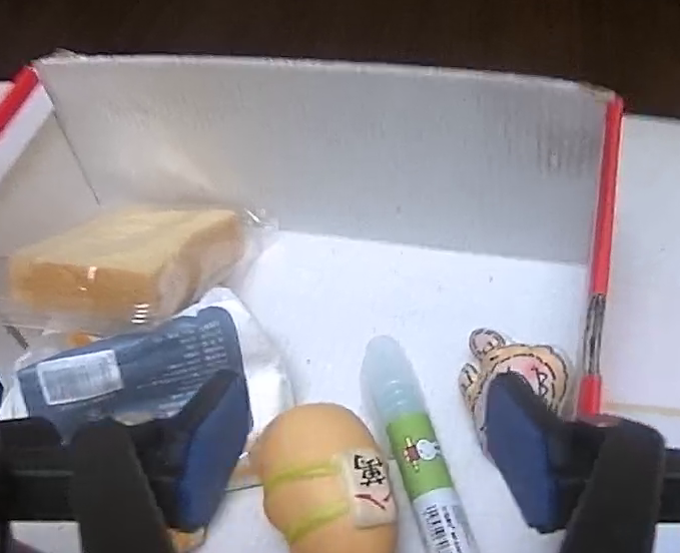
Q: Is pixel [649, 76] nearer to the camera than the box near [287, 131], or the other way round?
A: box near [287, 131]
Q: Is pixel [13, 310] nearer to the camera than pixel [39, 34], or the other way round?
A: pixel [13, 310]
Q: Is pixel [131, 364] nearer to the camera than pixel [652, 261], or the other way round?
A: pixel [131, 364]
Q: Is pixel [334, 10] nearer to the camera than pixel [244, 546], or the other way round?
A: pixel [244, 546]
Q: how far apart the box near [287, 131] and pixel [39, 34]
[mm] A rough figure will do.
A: 1871
